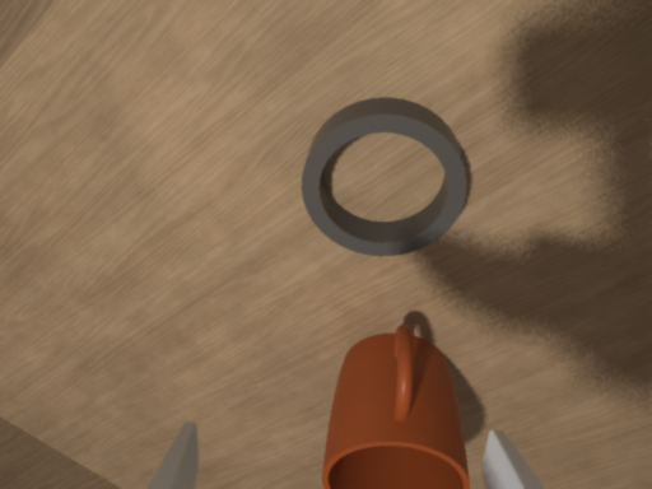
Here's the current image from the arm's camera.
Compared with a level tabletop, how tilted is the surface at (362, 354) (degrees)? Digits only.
83
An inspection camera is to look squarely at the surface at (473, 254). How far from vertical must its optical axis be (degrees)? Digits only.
0
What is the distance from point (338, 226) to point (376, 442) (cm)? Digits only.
13.9
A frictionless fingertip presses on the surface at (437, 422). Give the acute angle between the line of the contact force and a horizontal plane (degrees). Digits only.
1
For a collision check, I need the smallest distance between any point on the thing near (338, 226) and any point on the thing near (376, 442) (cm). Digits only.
5.3
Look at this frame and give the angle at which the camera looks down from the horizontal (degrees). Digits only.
53
